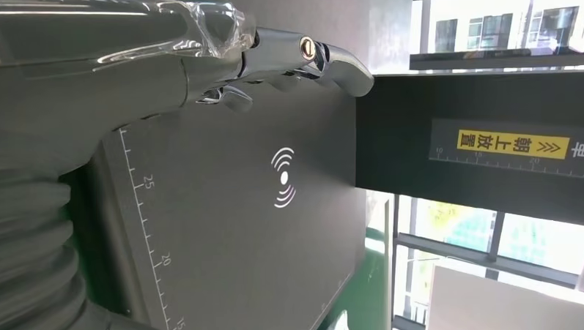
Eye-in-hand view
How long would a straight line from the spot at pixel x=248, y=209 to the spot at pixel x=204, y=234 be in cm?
4.6 cm.
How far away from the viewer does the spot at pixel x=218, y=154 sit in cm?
21.7 cm.
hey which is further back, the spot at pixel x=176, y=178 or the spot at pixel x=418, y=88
The spot at pixel x=418, y=88.
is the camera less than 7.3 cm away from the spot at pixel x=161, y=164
No.
